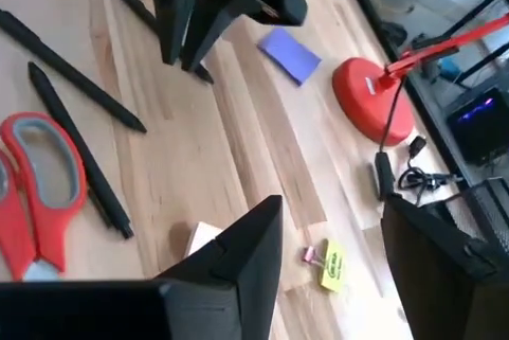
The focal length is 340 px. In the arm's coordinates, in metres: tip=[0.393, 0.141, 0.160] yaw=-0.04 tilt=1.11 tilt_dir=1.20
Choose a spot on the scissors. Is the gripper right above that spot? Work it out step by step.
Scissors: pixel (34, 254)
Where the gripper would land: (171, 311)
Offset right in the image: about -0.086 m
Offset up in the image: about 0.016 m
Image right, in the arm's axes = (cos(yaw), sin(yaw)) = (cos(-0.04), sin(-0.04)) = (0.999, -0.040)
Image up, in the arm's axes = (-sin(yaw), cos(yaw)) = (0.040, 0.999)
Move = offset right * image right + offset up * image up = -0.086 * (0.999, -0.040) + 0.016 * (0.040, 0.999) = (-0.085, 0.019) m
Goal = tip + move = (0.393, 0.141) + (-0.085, 0.019) = (0.308, 0.160) m
Distance to move = sqrt((-0.085)^2 + 0.019^2) = 0.087 m
Lined up (within 0.02 m)? 0.087 >= 0.02, so no
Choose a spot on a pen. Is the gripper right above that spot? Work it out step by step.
Pen: pixel (0, 17)
Where the gripper would land: (171, 311)
Offset right in the image: about -0.171 m
Offset up in the image: about 0.174 m
Image right, in the arm's axes = (cos(yaw), sin(yaw)) = (cos(-0.04), sin(-0.04)) = (0.999, -0.040)
Image up, in the arm's axes = (-sin(yaw), cos(yaw)) = (0.040, 0.999)
Move = offset right * image right + offset up * image up = -0.171 * (0.999, -0.040) + 0.174 * (0.040, 0.999) = (-0.164, 0.181) m
Goal = tip + move = (0.393, 0.141) + (-0.164, 0.181) = (0.229, 0.322) m
Distance to move = sqrt((-0.164)^2 + 0.181^2) = 0.244 m
Lined up (within 0.02 m)? 0.244 >= 0.02, so no
